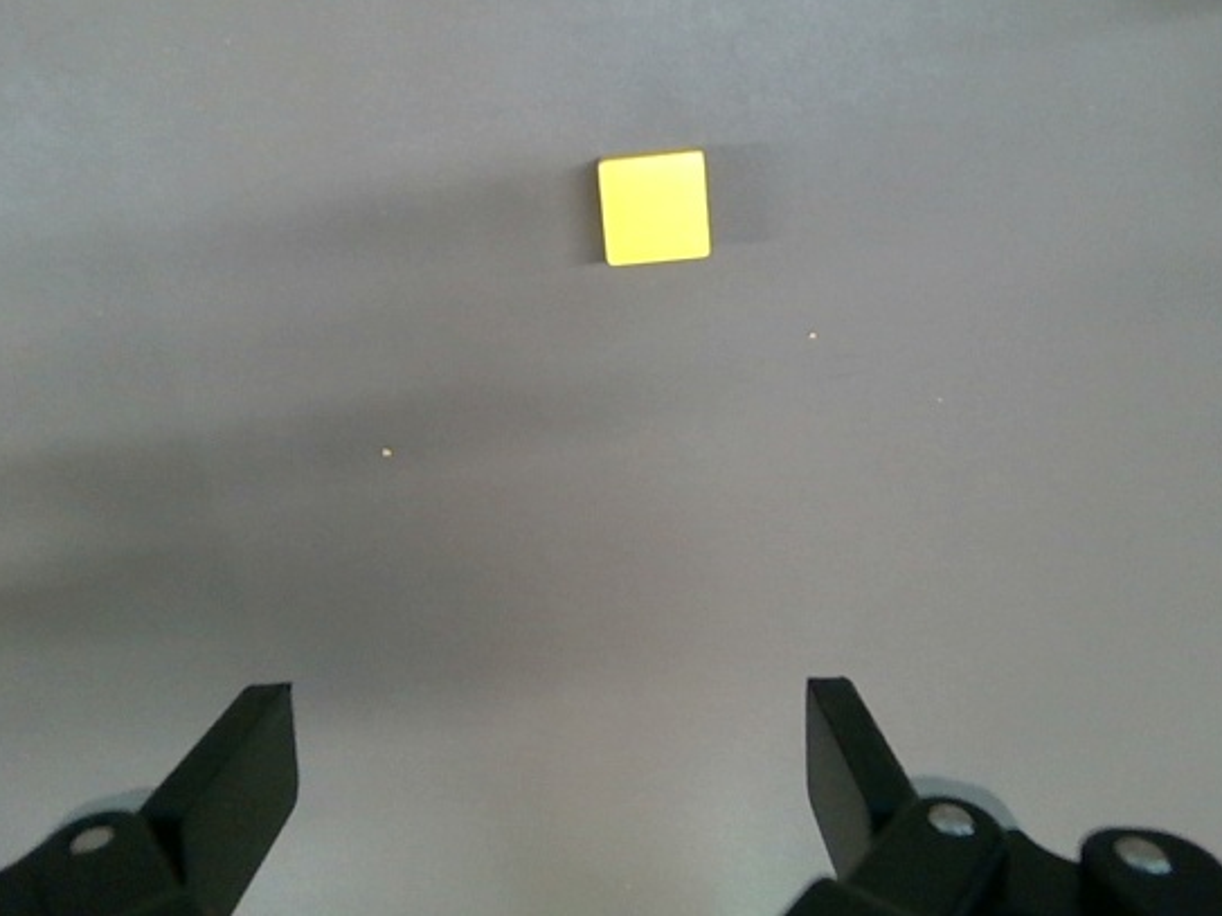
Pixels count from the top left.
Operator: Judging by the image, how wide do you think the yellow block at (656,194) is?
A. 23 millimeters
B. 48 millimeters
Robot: B
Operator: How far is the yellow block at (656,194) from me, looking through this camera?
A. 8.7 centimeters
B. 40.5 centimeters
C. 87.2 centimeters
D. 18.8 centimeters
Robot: B
